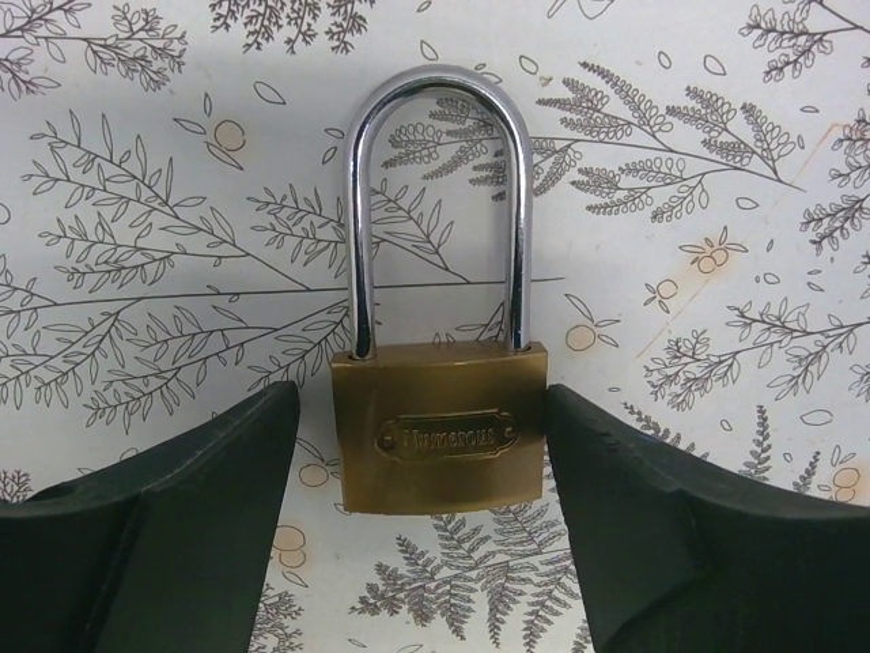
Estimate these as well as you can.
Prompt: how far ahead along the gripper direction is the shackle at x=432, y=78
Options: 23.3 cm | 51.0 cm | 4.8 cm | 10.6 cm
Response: 4.8 cm

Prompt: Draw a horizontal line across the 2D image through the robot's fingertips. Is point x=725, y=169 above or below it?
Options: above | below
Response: above

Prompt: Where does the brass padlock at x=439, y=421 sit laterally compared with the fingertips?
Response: right 0.5 cm

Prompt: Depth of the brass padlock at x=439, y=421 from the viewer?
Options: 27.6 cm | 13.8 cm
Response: 13.8 cm

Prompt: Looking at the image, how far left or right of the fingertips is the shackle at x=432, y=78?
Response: right 0.3 cm

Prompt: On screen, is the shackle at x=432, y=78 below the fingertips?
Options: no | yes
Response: no

